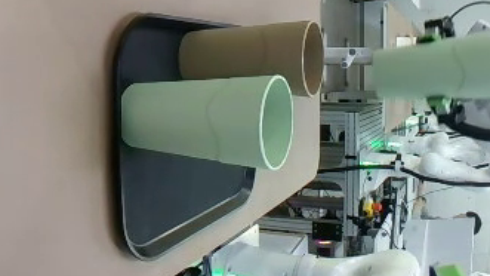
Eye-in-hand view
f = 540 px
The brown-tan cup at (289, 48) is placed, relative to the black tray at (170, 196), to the right in this shot.
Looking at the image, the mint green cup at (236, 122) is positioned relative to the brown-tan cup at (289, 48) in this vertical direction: down.
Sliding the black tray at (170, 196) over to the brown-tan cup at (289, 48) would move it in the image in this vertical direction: up.
